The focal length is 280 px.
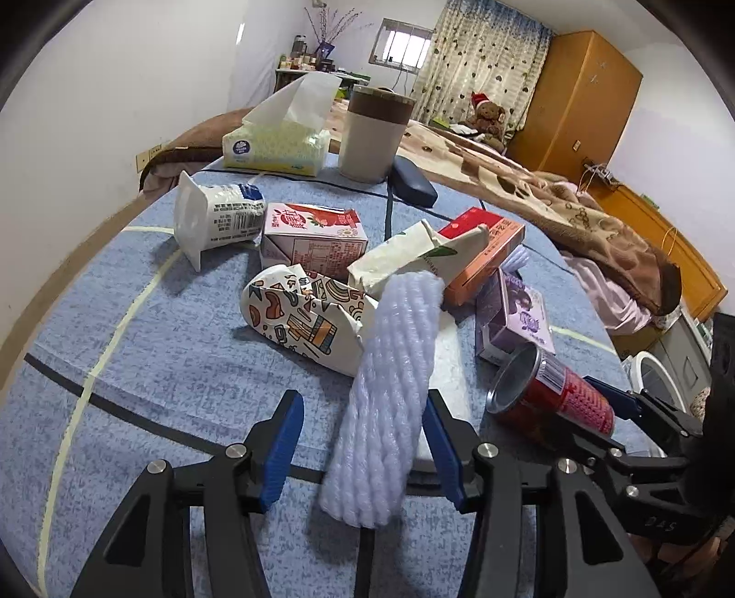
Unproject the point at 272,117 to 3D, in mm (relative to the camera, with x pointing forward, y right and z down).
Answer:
(264, -113, -251)

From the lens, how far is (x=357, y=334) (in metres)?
0.140

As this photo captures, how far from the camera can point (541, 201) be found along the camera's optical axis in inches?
31.22

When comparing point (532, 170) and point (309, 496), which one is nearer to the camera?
point (309, 496)

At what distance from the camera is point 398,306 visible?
0.377ft

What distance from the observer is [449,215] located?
33.5 cm

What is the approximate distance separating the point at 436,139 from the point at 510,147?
1.686m

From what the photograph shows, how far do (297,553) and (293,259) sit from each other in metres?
0.162

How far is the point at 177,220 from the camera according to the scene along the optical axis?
0.172 metres

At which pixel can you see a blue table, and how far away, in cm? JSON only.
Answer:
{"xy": [138, 368], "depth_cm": 11.6}

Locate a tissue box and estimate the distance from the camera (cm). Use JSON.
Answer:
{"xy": [275, 142], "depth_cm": 28.1}

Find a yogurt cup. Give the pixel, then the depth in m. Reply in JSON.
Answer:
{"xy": [216, 215], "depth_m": 0.158}

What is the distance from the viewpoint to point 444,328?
16.8 cm

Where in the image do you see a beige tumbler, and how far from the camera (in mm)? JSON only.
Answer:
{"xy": [371, 133], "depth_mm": 294}

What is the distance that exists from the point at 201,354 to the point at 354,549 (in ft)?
0.405

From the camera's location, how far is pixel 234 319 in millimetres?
156

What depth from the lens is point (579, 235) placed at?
543 mm

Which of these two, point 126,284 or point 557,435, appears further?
point 126,284

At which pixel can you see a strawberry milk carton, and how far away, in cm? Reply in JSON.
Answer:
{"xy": [312, 243], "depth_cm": 17.3}

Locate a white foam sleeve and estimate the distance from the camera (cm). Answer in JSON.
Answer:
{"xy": [390, 395], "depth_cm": 9.9}

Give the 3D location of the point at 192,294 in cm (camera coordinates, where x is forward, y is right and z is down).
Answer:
(15.8, -11.2, -1.9)

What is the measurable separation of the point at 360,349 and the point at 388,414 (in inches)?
2.01

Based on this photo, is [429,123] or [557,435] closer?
[557,435]
